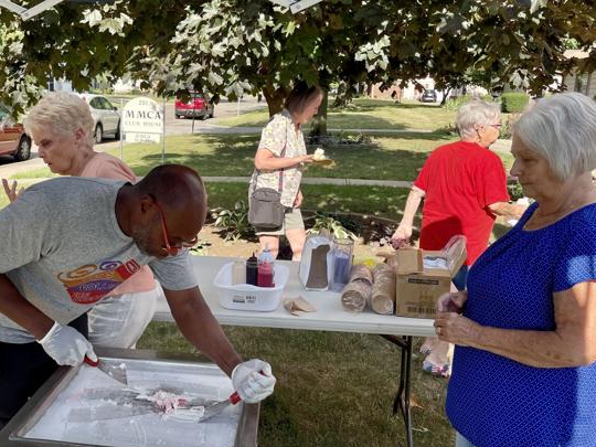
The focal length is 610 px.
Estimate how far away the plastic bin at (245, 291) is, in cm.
266.8
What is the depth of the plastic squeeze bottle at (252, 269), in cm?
272.1
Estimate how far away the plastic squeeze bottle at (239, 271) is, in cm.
279.1
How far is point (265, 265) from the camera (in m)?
2.699
